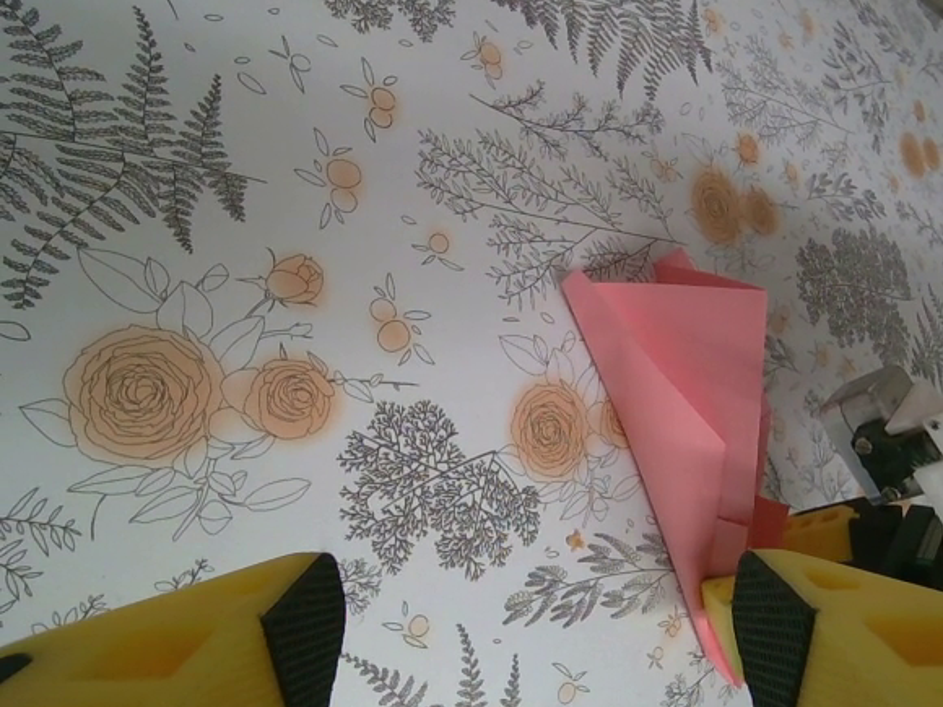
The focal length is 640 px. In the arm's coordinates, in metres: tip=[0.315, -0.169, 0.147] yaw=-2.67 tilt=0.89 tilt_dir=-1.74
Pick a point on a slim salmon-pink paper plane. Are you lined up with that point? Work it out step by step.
Slim salmon-pink paper plane: pixel (677, 343)
Spot straight below the gripper: (287, 536)
Gap right in the image: about 0.145 m
Gap up in the image: about 0.074 m
Image right, in the arm's axes = (cos(yaw), sin(yaw)) = (cos(-2.67), sin(-2.67)) = (-0.891, -0.454)
Image up, in the arm's axes = (-sin(yaw), cos(yaw)) = (0.454, -0.891)
Move = gap right * image right + gap up * image up = 0.145 * (-0.891, -0.454) + 0.074 * (0.454, -0.891) = (-0.096, -0.132) m
New position = tip + move = (0.315, -0.169) + (-0.096, -0.132) = (0.219, -0.301) m
Length of the move = sqrt((-0.096)^2 + (-0.132)^2) = 0.163 m
Lined up (within 0.02 m)? 0.163 >= 0.02, so no
